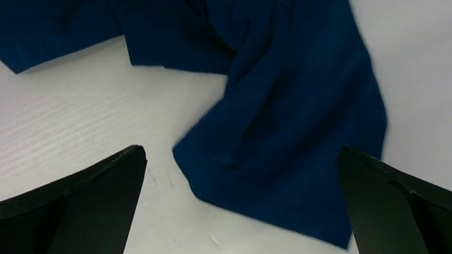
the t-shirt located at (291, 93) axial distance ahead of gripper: 8 cm
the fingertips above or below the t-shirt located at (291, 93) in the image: below
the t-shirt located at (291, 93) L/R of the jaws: right
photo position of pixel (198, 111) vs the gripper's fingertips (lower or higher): higher
